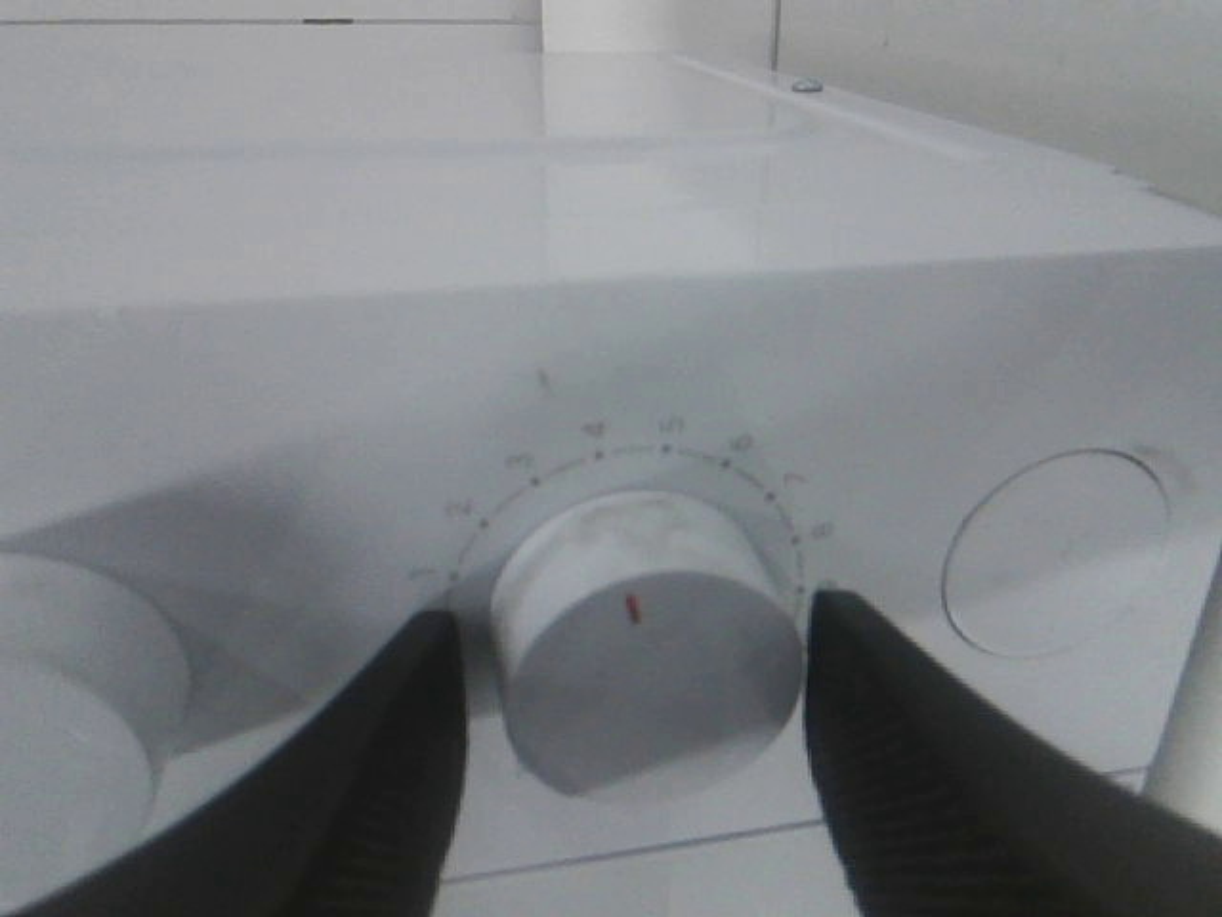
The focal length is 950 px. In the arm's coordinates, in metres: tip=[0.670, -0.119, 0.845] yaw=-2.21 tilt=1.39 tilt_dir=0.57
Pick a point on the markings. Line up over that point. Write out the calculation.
Markings: at (669, 447)
Where the gripper would land: (613, 673)
Error right in the picture ≈ 0.004 m
Error up in the picture ≈ 0.029 m
Picture right, in the arm's axes = (cos(yaw), sin(yaw)) = (cos(-2.21), sin(-2.21)) = (-0.597, -0.803)
Picture up, in the arm's axes = (-sin(yaw), cos(yaw)) = (0.803, -0.597)
Move = error right × picture right + error up × picture up = 0.004 × (-0.597, -0.803) + 0.029 × (0.803, -0.597) = (0.021, -0.021) m
New position = tip + move = (0.670, -0.119) + (0.021, -0.021) = (0.691, -0.140) m
Distance to move = √(0.021² + (-0.021)²) = 0.030 m
Lined up before the move (within 0.02 m)? 0.030 ≥ 0.02, so no
